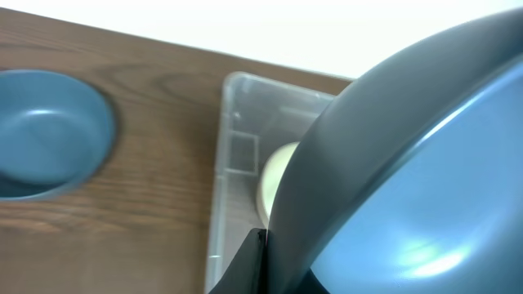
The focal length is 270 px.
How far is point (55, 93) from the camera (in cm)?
36.1
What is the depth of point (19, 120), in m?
0.36
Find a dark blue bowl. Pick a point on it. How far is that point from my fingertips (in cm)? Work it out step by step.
Where the fingertips would meet: pixel (260, 241), depth ~ 9.5 cm
Dark blue bowl: pixel (57, 118), depth ~ 37.7 cm
Forward = object depth - fingertip depth = 37.7 - 9.5 = 28.2 cm
Right of the fingertips ~ -29.4 cm
Down from the fingertips ~ -7.6 cm
Total distance = sqrt(forward**2 + right**2 + down**2) = sqrt(28.2**2 + (-29.4)**2 + (-7.6)**2) = 41.4 cm
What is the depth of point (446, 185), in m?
0.13
